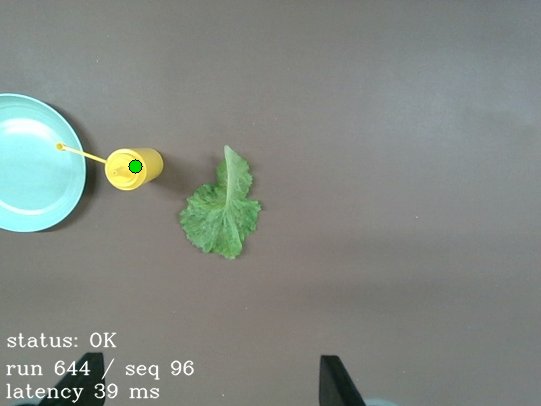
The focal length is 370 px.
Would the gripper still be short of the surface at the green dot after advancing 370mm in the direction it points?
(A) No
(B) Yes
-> (A)
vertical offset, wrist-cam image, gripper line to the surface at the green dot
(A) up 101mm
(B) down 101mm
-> (A)
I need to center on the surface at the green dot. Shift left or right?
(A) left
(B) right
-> (A)
